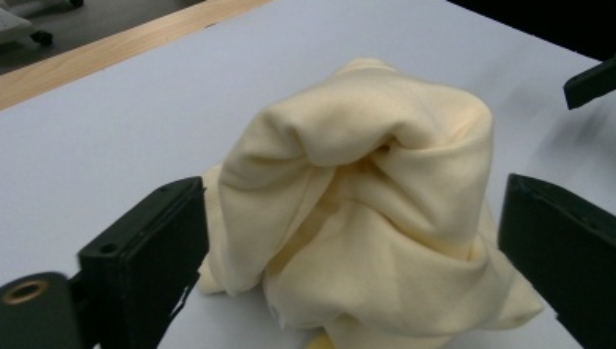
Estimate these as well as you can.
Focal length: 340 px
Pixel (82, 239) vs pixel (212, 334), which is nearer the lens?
The closer one is pixel (212, 334).
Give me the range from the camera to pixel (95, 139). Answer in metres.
Its depth is about 0.285 m.
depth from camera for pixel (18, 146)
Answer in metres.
Roughly 0.278 m.
